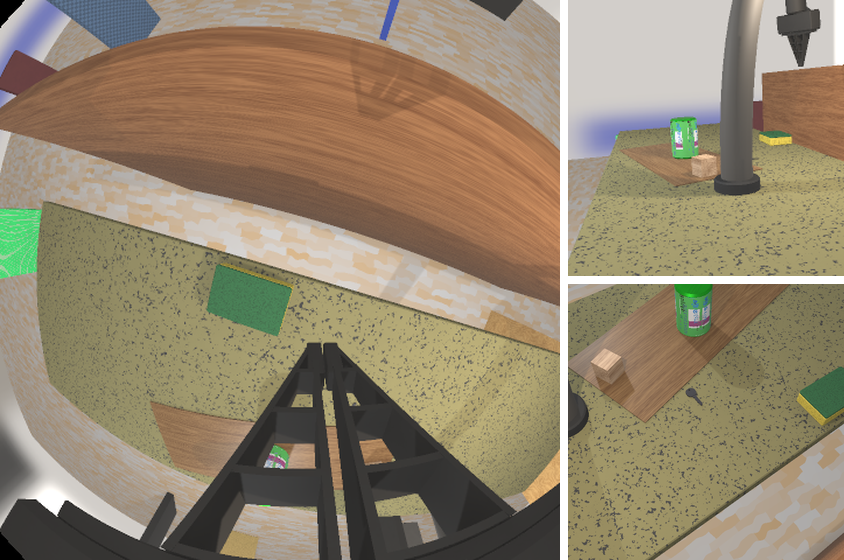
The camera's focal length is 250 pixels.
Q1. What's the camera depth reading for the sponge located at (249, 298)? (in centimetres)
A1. 32.5 cm

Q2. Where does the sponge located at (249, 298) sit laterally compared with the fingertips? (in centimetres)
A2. left 8.1 cm

